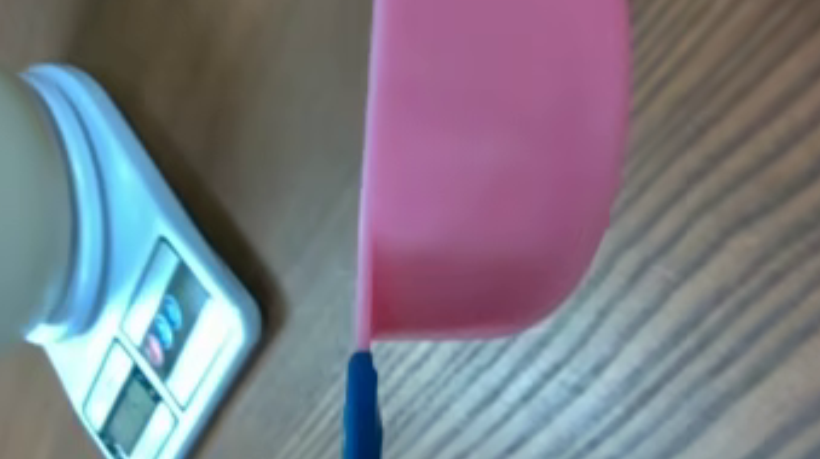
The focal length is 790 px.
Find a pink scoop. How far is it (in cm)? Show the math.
Location: (499, 100)
Edges: (368, 101), (626, 119)
Size in pixels = sqrt((626 - 368)**2 + (119 - 101)**2) = 259 px
Actual size ~ 3.3 cm
Distance = focal length * actual size / size in pixels = 790 * 3.3 / 259 = 10.1 cm
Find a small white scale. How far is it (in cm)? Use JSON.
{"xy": [148, 332], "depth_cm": 36.8}
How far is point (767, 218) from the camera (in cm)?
19.6
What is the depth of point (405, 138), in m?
0.095
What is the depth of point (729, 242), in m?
0.203
